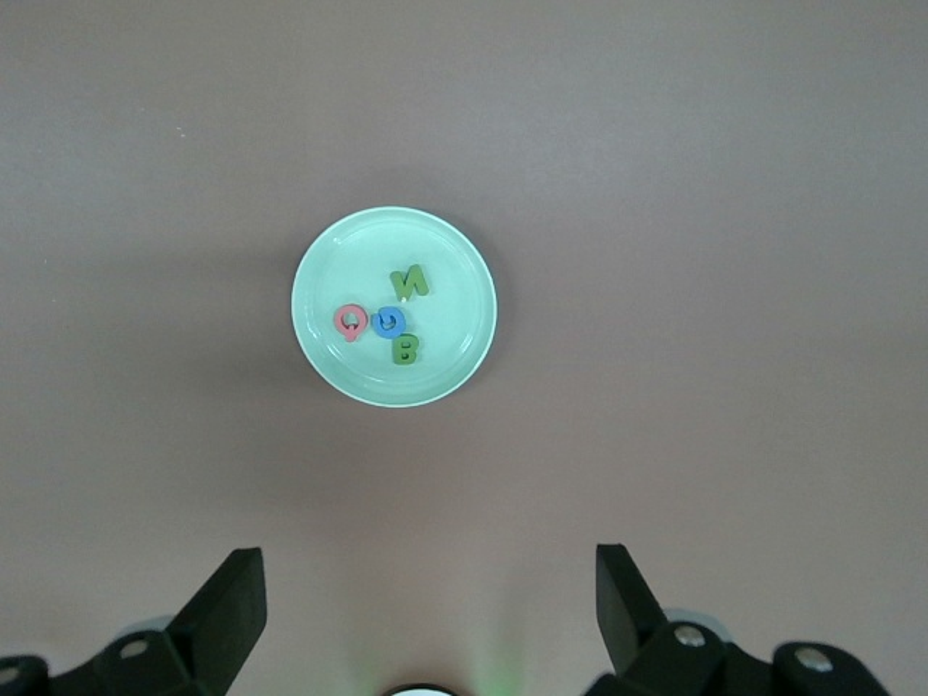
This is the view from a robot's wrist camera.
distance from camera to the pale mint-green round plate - 55.2 cm.
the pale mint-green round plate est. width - 19.8 cm.
